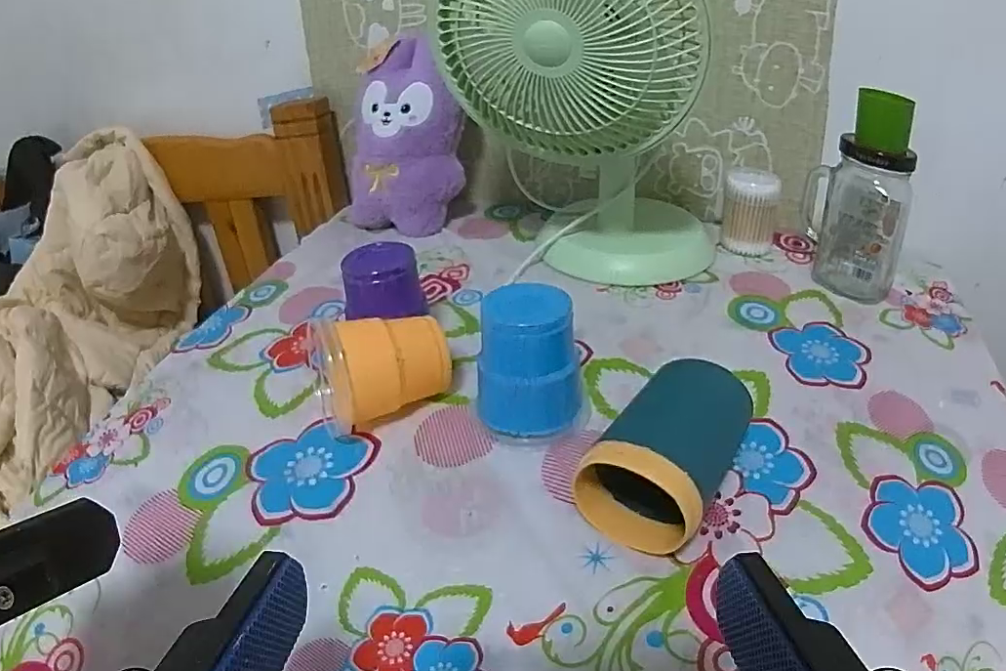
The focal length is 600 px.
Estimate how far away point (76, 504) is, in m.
0.114
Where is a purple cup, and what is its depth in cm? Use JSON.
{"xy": [381, 279], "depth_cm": 39.1}
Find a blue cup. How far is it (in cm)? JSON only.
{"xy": [527, 363], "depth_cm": 33.5}
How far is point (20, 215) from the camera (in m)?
0.791
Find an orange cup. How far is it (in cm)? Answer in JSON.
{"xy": [376, 368], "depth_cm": 35.3}
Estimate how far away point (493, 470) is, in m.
0.350
